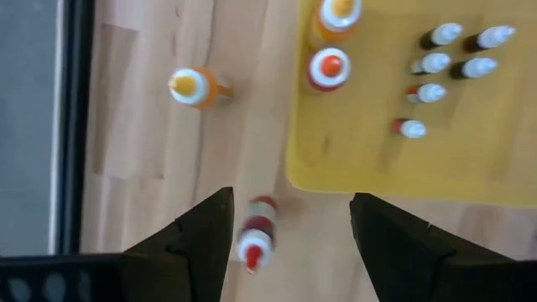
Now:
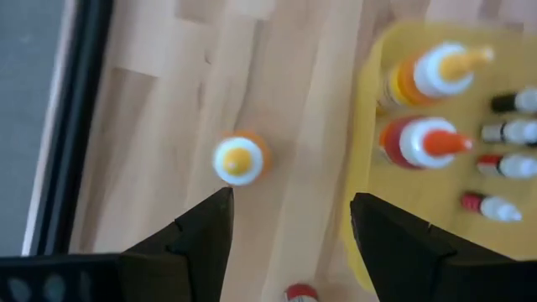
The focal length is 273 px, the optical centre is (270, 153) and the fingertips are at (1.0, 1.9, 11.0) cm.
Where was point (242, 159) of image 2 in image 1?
[190, 86]
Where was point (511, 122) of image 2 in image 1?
[427, 54]
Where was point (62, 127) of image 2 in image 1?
[68, 82]
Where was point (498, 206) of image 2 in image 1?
[410, 126]
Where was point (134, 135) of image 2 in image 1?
[124, 80]
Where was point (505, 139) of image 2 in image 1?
[423, 70]
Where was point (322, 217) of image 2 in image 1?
[277, 142]
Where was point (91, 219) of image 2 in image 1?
[99, 152]
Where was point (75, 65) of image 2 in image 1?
[71, 23]
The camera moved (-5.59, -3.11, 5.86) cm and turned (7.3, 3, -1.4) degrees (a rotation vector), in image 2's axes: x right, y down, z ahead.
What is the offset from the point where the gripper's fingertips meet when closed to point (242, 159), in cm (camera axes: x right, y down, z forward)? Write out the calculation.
In image 1: (190, 86)
Lens distortion: small
Without the rotation = (190, 86) rotated by (-7.3, -3, 1.4) degrees = (178, 119)
Shift in x = 178 - 242 = -64 px
Pixels from centre = 178 - 270 = -92 px
Depth = (focal length * move right - pixels from centre * move ahead) / shift = (273 * (-5.59) - (-92) * 5.86) / (-64) = (-1526.07 - (-539.12)) / (-64) = -986.95 / (-64) = 15.4 cm
Right of the camera = (x - centre x) * depth / focal length = (242 - 270) * 15.4 / 273 = -1.6 cm
Down from the camera = (y - centre y) * depth / focal length = (159 - 153) * 15.4 / 273 = 0.3 cm
From the fingertips = (right, down, depth) - fingertips = (-1.6, 0.3, 15.4) - (1.0, 1.9, 11.0) = (-2.6, -1.6, 4.4) cm
Would the fingertips close on that exact spot? no
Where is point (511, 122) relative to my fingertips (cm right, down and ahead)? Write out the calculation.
In image 1: (427, 54)
Lens distortion: small
Without the rotation = (427, 54) rotated by (-7.3, -3, 1.4) degrees = (405, 97)
Shift in x = 405 - 511 = -106 px
Pixels from centre = 405 - 270 = 135 px
Depth = (focal length * move right - pixels from centre * move ahead) / shift = (273 * (-5.59) - 135 * 5.86) / (-106) = (-1526.07 - 791.1) / (-106) = -2317.17 / (-106) = 21.9 cm
Right of the camera: about 19.6 cm
Down from the camera: about -2.6 cm
From the fingertips = (right, down, depth) - fingertips = (19.6, -2.6, 21.9) - (1.0, 1.9, 11.0) = (18.6, -4.5, 10.9) cm
Would the fingertips close on that exact spot? no
